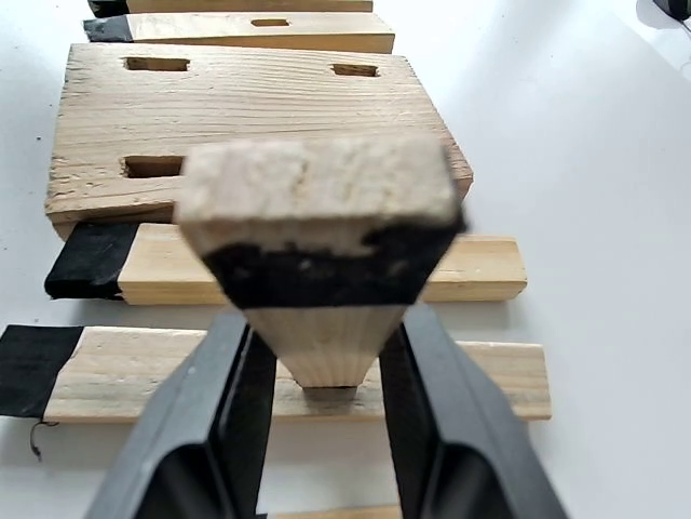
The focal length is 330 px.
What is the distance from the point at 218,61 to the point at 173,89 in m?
0.038

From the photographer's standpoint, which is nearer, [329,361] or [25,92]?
[329,361]

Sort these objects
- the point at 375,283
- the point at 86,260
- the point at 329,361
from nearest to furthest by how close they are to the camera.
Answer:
1. the point at 375,283
2. the point at 329,361
3. the point at 86,260

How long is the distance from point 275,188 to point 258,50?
222mm

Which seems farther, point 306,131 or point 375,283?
point 306,131

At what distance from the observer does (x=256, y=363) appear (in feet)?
0.236

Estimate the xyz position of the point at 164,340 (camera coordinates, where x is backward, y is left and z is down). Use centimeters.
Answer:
(-12.4, 6.6, 2.3)

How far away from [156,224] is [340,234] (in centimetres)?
13.3

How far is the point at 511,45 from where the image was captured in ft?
1.074

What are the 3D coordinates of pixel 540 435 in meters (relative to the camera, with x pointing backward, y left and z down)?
(-0.147, -0.090, 0.070)

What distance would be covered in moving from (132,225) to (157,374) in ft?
0.223

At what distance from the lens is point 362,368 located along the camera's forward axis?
0.296ft

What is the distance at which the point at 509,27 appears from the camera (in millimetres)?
345

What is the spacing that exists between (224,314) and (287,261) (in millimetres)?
38

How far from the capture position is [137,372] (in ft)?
0.385

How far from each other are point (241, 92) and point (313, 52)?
67 millimetres

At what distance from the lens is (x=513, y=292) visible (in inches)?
6.62

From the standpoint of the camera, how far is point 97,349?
120 mm

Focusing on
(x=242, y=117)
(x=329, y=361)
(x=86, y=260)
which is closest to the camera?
(x=329, y=361)

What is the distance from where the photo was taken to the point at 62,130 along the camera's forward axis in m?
0.157

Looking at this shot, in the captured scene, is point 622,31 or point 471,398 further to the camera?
point 622,31

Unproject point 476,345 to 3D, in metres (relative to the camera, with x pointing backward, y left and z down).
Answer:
(-0.141, -0.059, 0.029)

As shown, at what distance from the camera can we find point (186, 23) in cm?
22.3
